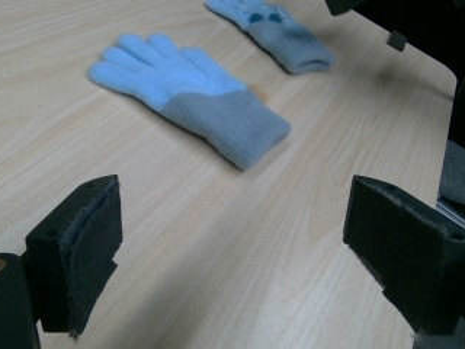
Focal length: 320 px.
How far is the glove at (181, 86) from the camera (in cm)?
22.3
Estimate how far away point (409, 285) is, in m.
0.074
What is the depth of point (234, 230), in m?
0.171
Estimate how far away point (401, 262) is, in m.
0.076
